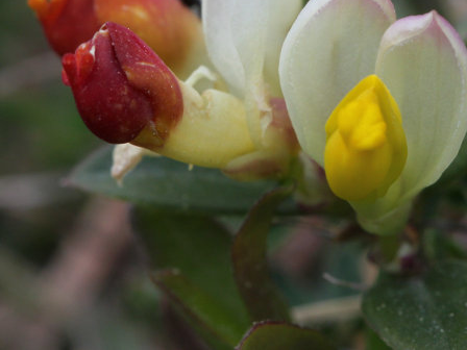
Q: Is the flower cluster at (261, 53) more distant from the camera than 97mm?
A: Nope
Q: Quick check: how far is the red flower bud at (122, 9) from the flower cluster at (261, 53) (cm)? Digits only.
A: 1.1
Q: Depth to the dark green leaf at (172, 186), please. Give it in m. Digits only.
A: 0.081
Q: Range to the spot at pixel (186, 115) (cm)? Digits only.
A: 7.0
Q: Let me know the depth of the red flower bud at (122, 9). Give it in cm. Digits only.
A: 7.6
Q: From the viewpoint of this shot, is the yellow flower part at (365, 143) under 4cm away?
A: Nope
